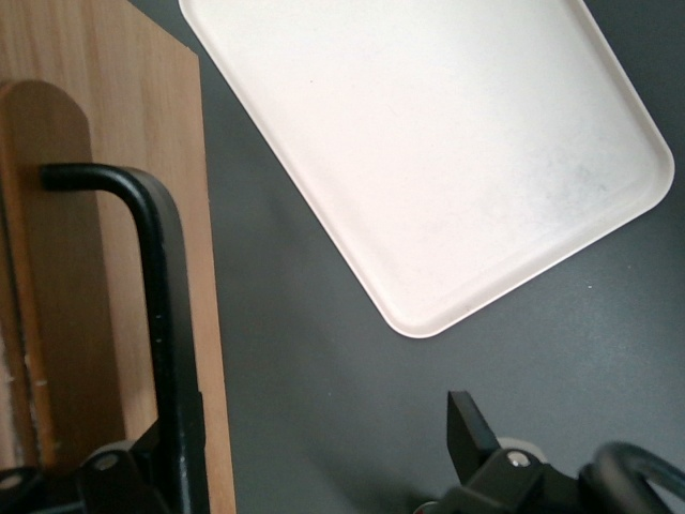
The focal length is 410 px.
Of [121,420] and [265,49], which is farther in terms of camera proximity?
[265,49]

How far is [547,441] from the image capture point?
0.387 metres

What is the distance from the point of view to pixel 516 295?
1.208ft

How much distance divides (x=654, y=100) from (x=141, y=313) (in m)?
0.399

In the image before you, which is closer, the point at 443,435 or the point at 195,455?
the point at 195,455

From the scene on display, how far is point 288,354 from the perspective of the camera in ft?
1.313

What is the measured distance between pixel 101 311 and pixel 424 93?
11.94 inches

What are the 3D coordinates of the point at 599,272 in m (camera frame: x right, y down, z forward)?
(0.220, 0.013, 0.357)

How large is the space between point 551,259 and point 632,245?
67mm

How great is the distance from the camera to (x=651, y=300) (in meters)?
0.356

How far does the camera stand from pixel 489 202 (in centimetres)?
35.7

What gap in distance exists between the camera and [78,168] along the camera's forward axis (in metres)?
0.111

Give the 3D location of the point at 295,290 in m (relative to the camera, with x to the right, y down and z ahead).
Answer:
(-0.048, 0.031, 0.389)

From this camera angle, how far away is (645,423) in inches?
14.75

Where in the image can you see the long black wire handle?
(160, 312)

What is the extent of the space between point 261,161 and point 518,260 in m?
0.245

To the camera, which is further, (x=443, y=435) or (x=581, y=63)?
(x=443, y=435)

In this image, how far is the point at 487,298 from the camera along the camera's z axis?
37.0 centimetres
